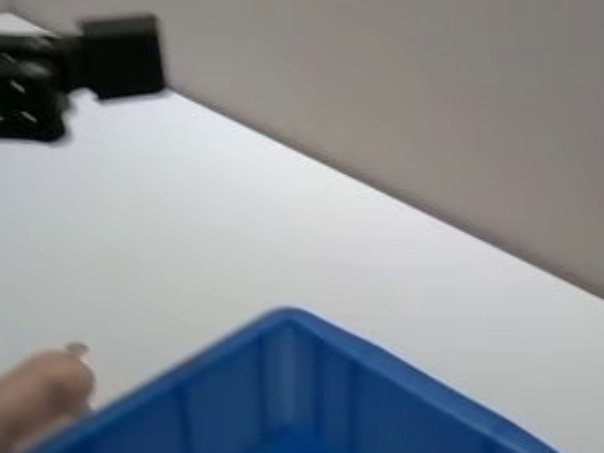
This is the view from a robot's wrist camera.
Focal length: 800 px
- the plain white bench at (175, 230) compared to the bright blue rectangular plastic box at (440, 433), nearer: the bright blue rectangular plastic box
- pixel (387, 279) compared to pixel (360, 445), nearer: pixel (360, 445)
- pixel (78, 179) compared to pixel (371, 281), nearer: pixel (371, 281)
- sensor-to-pixel (421, 309) distance: 506 mm
- pixel (515, 139) z-depth: 541 mm
